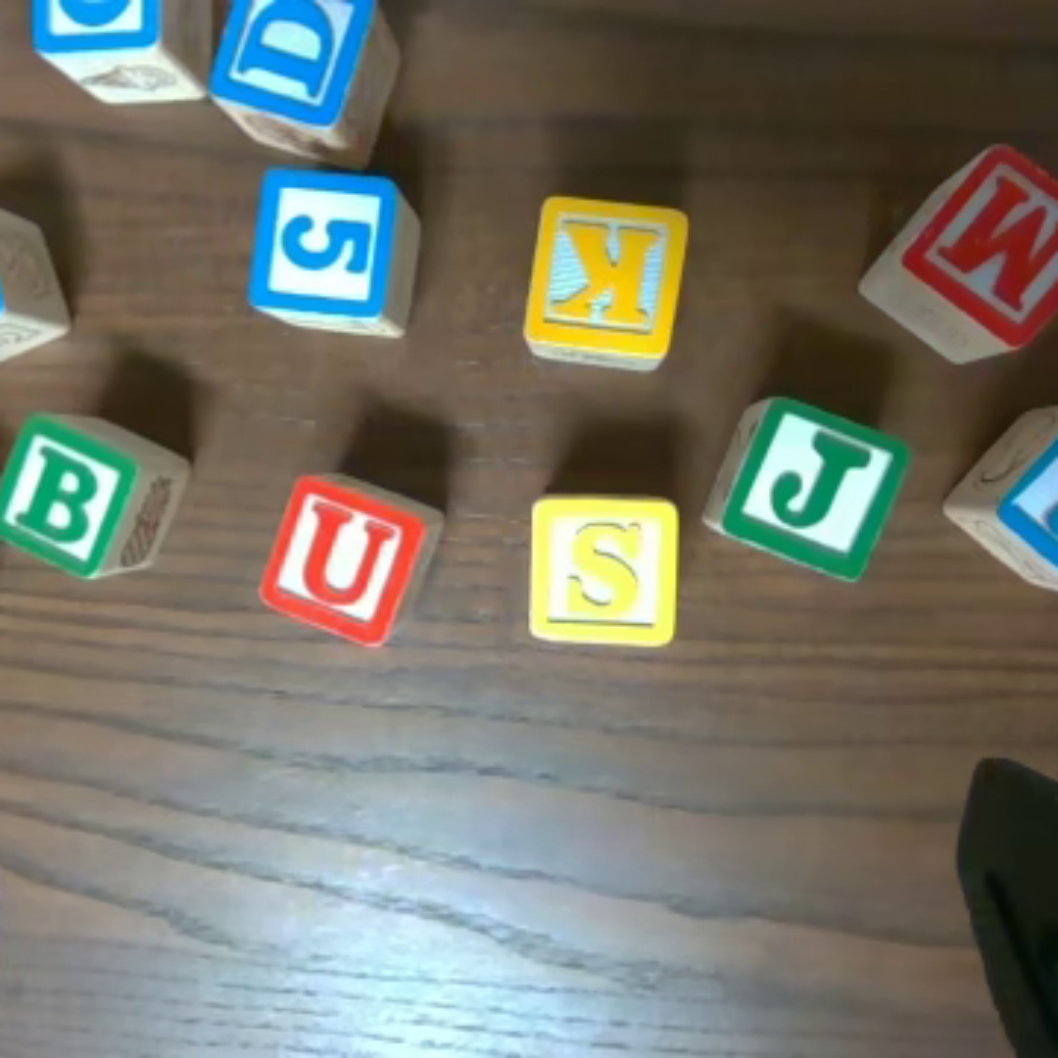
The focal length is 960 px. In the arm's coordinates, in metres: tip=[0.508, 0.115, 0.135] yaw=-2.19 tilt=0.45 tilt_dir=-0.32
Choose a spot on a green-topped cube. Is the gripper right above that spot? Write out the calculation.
Green-topped cube: pixel (812, 474)
Going straight down, the gripper lands at: (531, 669)
Gap right in the image ≈ 0.059 m
Gap up in the image ≈ 0.045 m
Image right, in the arm's axes = (cos(yaw), sin(yaw)) = (cos(-2.19), sin(-2.19)) = (-0.580, -0.814)
Image up, in the arm's axes = (-sin(yaw), cos(yaw)) = (0.814, -0.580)
Move = gap right × image right + gap up × image up = 0.059 × (-0.580, -0.814) + 0.045 × (0.814, -0.580) = (0.002, -0.074) m
Goal = tip + move = (0.508, 0.115) + (0.002, -0.074) = (0.510, 0.041) m
Length of the move = √(0.002² + (-0.074)²) = 0.074 m
Lined up (within 0.02 m)? 0.074 ≥ 0.02, so no
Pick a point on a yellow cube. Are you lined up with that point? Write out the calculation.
Yellow cube: pixel (603, 586)
Going straight down, the gripper lands at: (531, 669)
Gap right in the image ≈ 0.017 m
Gap up in the image ≈ 0.023 m
Image right, in the arm's axes = (cos(yaw), sin(yaw)) = (cos(-2.19), sin(-2.19)) = (-0.580, -0.814)
Image up, in the arm's axes = (-sin(yaw), cos(yaw)) = (0.814, -0.580)
Move = gap right × image right + gap up × image up = 0.017 × (-0.580, -0.814) + 0.023 × (0.814, -0.580) = (0.009, -0.027) m
Goal = tip + move = (0.508, 0.115) + (0.009, -0.027) = (0.517, 0.088) m
Length of the move = √(0.009² + (-0.027)²) = 0.028 m
Lined up (within 0.02 m)? 0.028 ≥ 0.02, so no
